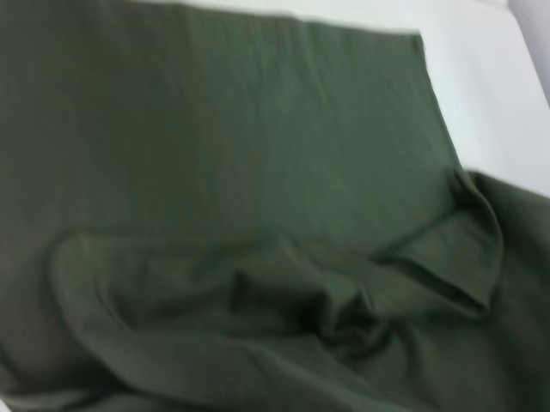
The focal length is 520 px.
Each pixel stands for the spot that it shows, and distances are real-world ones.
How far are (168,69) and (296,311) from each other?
189 millimetres

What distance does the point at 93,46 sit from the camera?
0.322 meters

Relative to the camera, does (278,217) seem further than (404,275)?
No

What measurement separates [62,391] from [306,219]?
0.208 meters

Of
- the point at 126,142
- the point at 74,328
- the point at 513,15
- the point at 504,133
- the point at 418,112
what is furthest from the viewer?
the point at 513,15

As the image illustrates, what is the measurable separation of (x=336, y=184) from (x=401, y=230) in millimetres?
83

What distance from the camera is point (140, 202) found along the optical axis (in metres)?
0.317

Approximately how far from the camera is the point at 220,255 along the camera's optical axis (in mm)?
340

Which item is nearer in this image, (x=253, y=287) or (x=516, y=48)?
(x=253, y=287)

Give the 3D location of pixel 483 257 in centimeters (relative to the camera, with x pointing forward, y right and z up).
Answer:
(52.9, 21.4, -4.9)

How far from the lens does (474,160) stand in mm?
605

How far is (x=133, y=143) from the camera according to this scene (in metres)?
0.324

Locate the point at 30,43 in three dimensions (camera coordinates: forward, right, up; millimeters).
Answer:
(296, -134, 93)

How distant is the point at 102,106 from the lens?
31.6 centimetres

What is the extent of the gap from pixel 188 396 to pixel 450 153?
0.396 metres

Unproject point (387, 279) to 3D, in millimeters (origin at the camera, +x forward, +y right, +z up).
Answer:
(438, 98, -59)

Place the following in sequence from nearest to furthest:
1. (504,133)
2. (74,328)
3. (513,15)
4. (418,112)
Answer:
(74,328) < (418,112) < (504,133) < (513,15)

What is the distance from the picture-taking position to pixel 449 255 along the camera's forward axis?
495 mm

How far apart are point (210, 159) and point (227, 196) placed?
2.8 centimetres

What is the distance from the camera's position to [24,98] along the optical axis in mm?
288

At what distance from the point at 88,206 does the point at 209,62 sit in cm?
14.7

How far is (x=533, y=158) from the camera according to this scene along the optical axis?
712 millimetres

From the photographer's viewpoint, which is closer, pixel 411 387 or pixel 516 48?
pixel 411 387
